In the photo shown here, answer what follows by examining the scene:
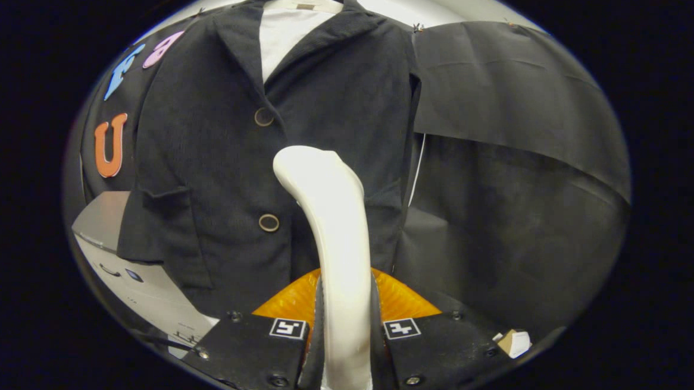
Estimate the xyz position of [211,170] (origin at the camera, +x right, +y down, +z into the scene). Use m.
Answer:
(-0.140, -0.029, 0.160)

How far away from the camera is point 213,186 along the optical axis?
0.540ft

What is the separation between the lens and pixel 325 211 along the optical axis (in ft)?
0.403

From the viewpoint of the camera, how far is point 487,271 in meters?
0.568

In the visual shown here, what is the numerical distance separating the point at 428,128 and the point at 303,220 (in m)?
0.664

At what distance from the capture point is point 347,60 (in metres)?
0.186

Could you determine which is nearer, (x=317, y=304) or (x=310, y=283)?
(x=317, y=304)

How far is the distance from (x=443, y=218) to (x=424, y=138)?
16.85 inches

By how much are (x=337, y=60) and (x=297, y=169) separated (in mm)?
180

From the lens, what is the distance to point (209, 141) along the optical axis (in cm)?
15.1

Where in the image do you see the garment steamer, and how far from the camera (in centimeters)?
(335,233), 11.8 centimeters

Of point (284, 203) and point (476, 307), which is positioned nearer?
point (284, 203)

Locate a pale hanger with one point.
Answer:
[306, 1]

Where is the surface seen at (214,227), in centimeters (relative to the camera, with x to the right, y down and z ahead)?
(-14.8, 4.2, 17.3)

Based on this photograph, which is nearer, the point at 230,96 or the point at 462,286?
the point at 230,96

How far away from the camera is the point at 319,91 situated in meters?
0.189

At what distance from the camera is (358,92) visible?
207mm

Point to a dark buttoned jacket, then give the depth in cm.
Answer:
(213, 156), 15.8 cm

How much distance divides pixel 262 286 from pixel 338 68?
0.339m

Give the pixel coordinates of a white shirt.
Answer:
(282, 34)

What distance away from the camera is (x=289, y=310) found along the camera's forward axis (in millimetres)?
80
